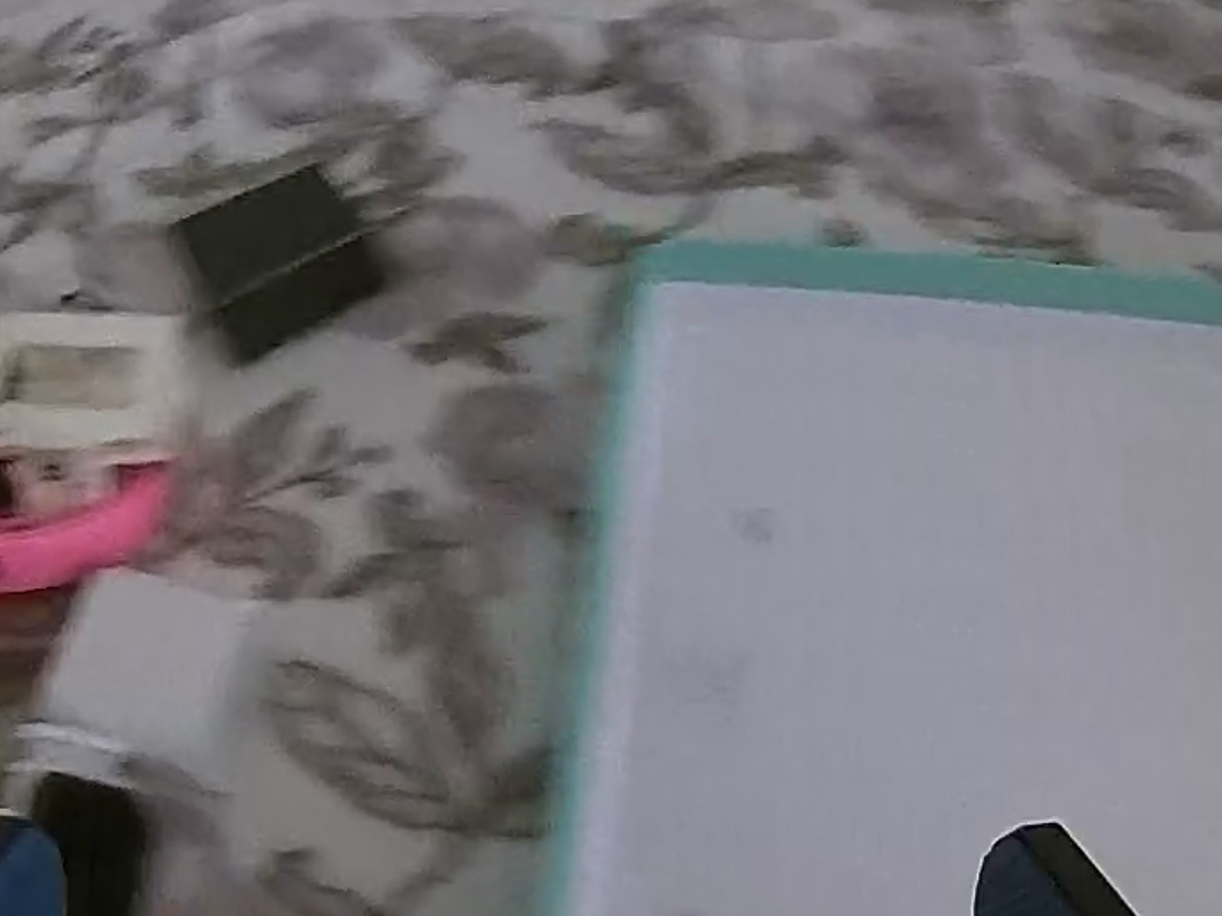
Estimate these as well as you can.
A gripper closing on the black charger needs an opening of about 5 cm.
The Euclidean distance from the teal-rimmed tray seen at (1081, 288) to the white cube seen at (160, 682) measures 24 cm.
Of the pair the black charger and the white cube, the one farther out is the black charger.
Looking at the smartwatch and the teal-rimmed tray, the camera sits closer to the smartwatch.
